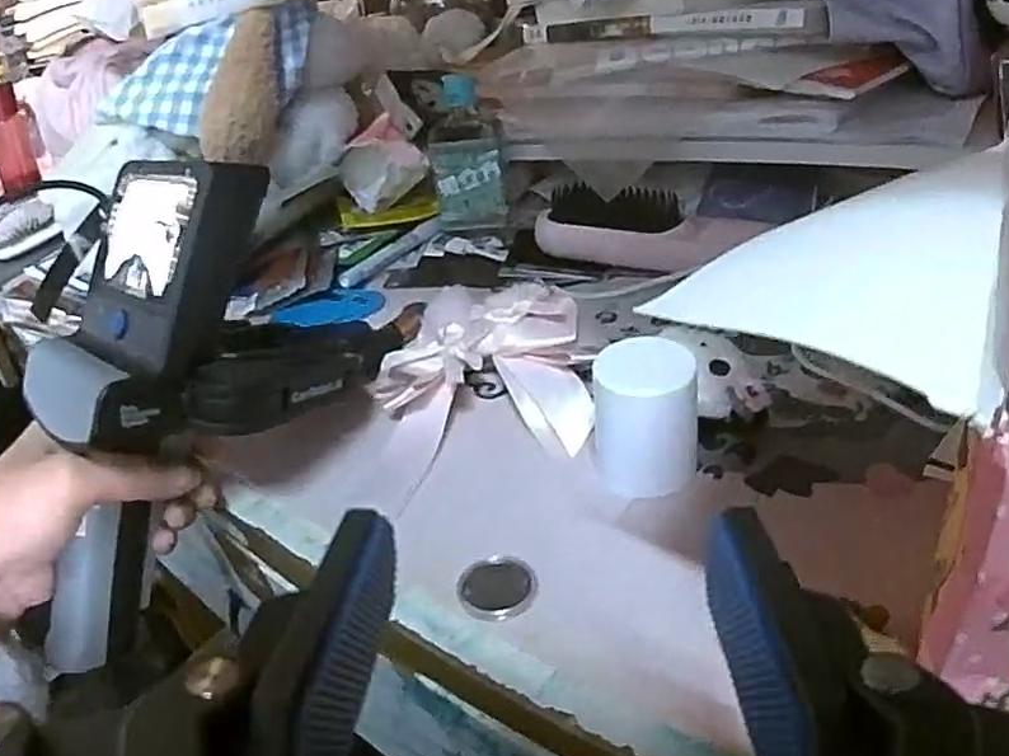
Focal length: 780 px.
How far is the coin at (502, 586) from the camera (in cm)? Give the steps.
Actual size ≈ 2.9 cm
Opposite edges: (458, 598), (537, 578)
Size in the image = √((537 - 458)² + (598 - 578)²) = 81 px
Depth = focal length × actual size / size in the image = 780 × 2.9 / 81 = 27.9 cm
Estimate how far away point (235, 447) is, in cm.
35.3
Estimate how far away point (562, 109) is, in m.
0.527
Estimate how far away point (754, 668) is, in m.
0.094
